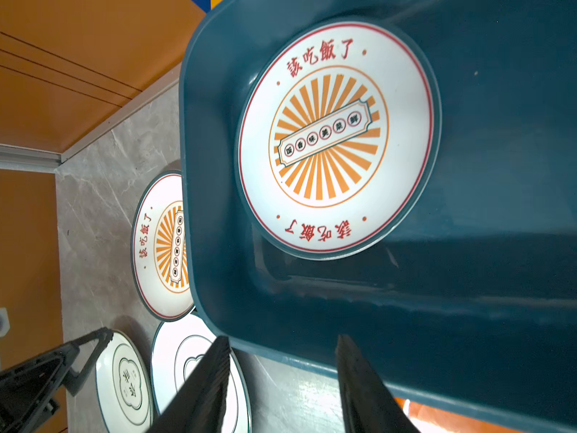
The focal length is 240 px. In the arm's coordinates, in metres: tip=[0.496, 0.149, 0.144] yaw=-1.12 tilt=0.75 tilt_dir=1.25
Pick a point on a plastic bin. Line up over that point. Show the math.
Plastic bin: at (486, 310)
Spot straight below the gripper: (363, 280)
Error right in the picture ≈ 0.076 m
Error up in the picture ≈ -0.007 m
Picture right, in the arm's axes = (cos(yaw), sin(yaw)) = (cos(-1.12), sin(-1.12)) = (0.436, -0.900)
Picture up, in the arm's axes = (-sin(yaw), cos(yaw)) = (0.900, 0.436)
Move = error right × picture right + error up × picture up = 0.076 × (0.436, -0.900) + (-0.007) × (0.900, 0.436) = (0.027, -0.071) m
Goal = tip + move = (0.496, 0.149) + (0.027, -0.071) = (0.523, 0.078) m
Distance to move = √(0.027² + (-0.071)²) = 0.076 m
Lined up already (within 0.02 m)? 0.076 ≥ 0.02, so no
